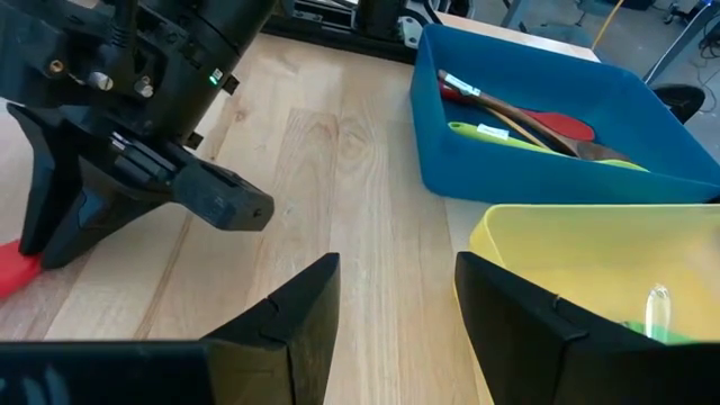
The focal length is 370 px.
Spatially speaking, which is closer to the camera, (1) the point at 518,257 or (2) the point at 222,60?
(2) the point at 222,60

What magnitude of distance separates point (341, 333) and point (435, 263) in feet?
0.289

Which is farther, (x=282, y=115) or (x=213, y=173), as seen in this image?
(x=282, y=115)

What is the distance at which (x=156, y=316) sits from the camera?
7.88 inches

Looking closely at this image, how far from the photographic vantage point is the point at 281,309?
69 millimetres

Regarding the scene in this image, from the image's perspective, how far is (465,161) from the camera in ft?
0.911

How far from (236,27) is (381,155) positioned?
17.1cm

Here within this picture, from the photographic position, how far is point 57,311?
0.628ft

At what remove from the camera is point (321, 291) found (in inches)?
3.07

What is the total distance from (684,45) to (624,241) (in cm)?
275.8

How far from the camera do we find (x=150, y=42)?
16.0cm

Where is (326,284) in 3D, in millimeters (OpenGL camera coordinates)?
(-8, -18, -83)

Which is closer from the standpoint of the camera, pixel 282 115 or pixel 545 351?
pixel 545 351

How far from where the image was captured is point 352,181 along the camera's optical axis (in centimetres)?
29.9

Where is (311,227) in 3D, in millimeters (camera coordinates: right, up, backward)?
(-36, -16, -261)

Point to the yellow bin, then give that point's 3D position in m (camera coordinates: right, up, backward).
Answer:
[585, 243], at (0.168, -0.028, -0.270)

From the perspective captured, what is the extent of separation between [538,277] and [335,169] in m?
0.179

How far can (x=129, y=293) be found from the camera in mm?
205
